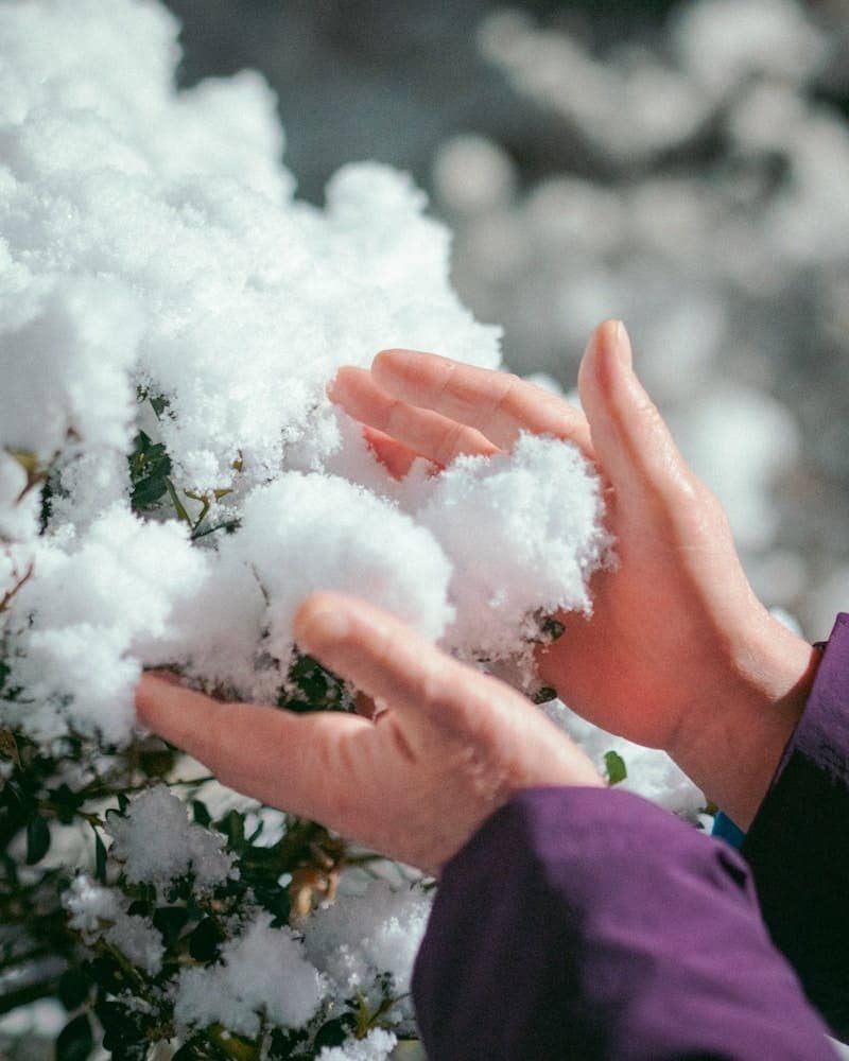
The camera is separated from the snow clump at pixel 252,984 by 403 mm.
